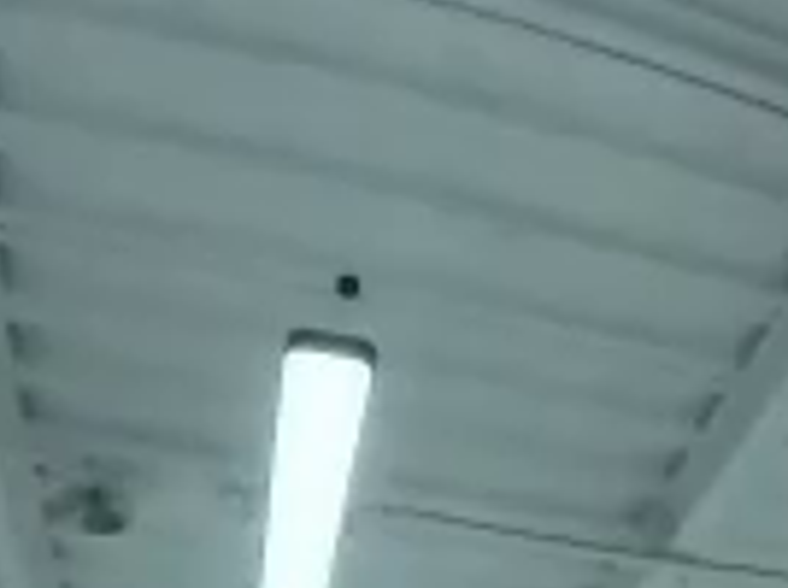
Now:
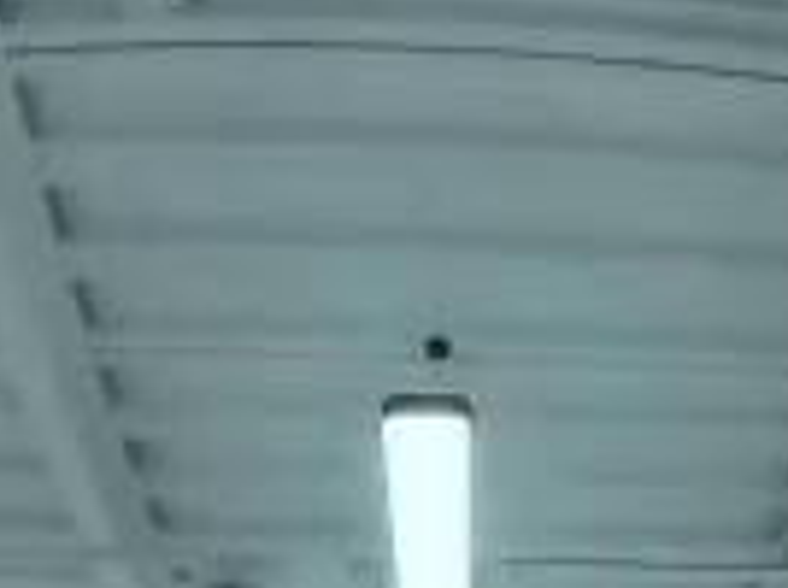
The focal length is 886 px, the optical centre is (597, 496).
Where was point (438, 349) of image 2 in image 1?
[348, 288]
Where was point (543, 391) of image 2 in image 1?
[445, 348]
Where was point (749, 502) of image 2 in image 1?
[620, 487]
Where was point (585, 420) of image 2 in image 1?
[479, 383]
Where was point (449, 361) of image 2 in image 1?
[358, 302]
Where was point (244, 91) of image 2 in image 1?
out of view
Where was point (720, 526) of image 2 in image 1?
[588, 505]
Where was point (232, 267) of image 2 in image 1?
[157, 169]
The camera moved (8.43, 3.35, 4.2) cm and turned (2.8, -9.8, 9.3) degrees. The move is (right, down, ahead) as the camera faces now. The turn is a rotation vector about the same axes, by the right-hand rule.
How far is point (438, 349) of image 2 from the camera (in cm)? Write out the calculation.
Match in image 1: (348, 288)
Lens distortion: too large to triangulate
Estimated depth ≈ 204.4 cm
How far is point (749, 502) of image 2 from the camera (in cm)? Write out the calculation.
Match in image 1: (620, 487)
Lens distortion: small
With the camera's turn undone = (620, 487) rotated by (-2.8, 9.8, -9.3) degrees = (775, 514)
Disparity in x = 775 − 749 = 26 px
Pixels from centre = 775 − 597 = 178 px
Depth = (focal length × move right − pixels from centre × move ahead) ÷ disparity = (886 × 8.43 − 178 × 4.2) ÷ 26 = (7468.98 − 747.6) ÷ 26 = 6721.38 ÷ 26 = 258.5 cm
